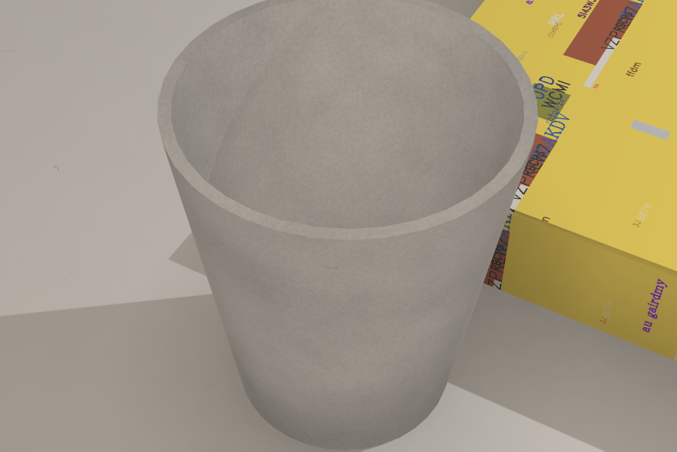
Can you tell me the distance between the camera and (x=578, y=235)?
0.315 metres

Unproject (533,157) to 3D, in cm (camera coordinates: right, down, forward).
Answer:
(5.6, -2.0, 33.5)

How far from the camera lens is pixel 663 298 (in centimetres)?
31.3

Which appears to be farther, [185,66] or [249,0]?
[249,0]

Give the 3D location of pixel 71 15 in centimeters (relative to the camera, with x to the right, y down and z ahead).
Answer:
(-10.0, -7.9, 43.6)

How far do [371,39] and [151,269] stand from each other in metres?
0.106

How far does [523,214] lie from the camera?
0.320 metres

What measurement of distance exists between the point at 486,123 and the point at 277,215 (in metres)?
0.069

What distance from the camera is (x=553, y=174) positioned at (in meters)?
0.331

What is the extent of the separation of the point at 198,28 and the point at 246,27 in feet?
0.513

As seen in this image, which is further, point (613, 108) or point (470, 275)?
point (613, 108)

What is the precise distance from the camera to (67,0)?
0.443 metres

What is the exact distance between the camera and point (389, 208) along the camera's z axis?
32.2 centimetres

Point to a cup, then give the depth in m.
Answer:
(346,159), 0.314 m

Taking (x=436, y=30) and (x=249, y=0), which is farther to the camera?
(x=249, y=0)

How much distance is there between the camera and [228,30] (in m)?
0.276

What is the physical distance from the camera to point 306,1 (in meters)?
0.283

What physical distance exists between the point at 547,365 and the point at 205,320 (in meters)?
0.099
